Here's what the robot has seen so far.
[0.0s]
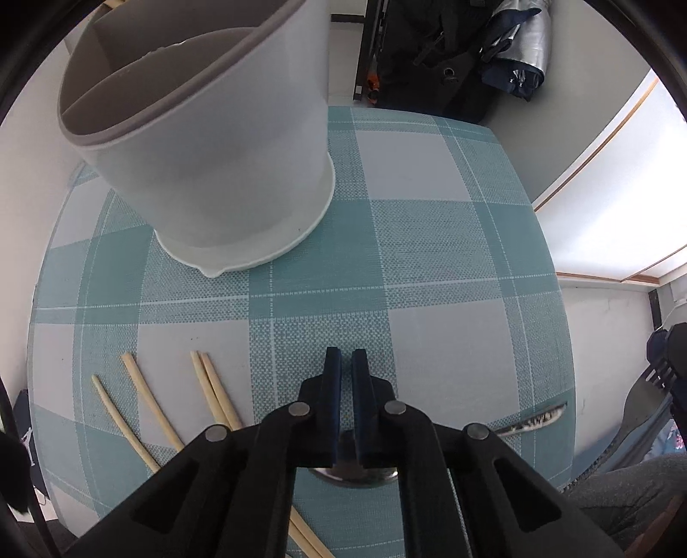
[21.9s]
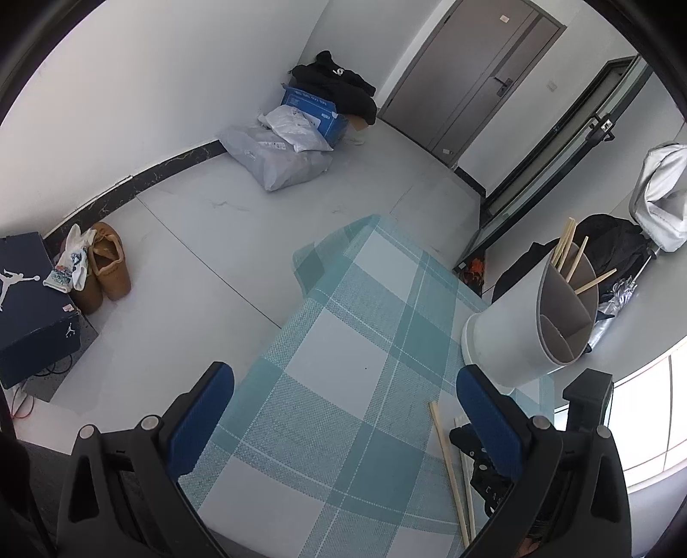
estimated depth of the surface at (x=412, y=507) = 16.8 cm.
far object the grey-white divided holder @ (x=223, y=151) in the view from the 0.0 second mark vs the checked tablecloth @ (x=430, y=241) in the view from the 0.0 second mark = The checked tablecloth.
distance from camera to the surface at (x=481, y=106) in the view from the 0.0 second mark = 27.7 cm.
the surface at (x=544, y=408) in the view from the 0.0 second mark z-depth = 12.3 cm.
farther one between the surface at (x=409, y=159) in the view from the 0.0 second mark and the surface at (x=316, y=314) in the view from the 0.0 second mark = The surface at (x=409, y=159) in the view from the 0.0 second mark.
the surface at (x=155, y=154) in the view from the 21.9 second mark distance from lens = 62.9 cm.
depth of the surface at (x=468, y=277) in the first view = 14.7 cm.
